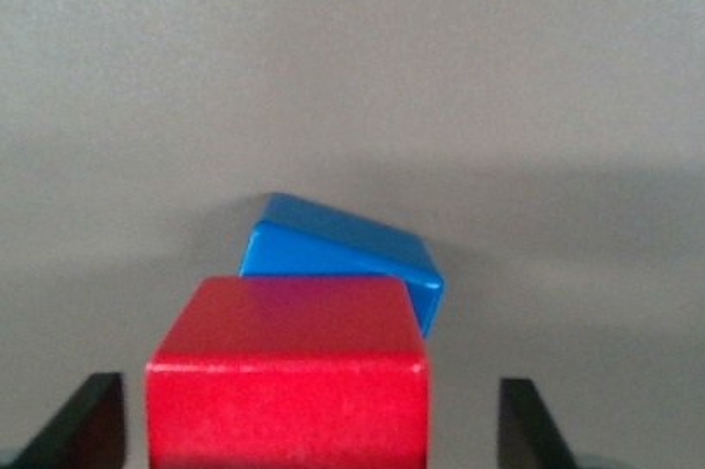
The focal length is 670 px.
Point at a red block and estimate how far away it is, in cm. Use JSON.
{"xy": [292, 393], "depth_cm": 12.0}
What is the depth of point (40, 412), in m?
0.21
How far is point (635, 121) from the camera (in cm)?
21.1
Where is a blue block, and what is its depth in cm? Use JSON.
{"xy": [343, 245], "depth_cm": 17.0}
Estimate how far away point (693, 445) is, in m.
0.22
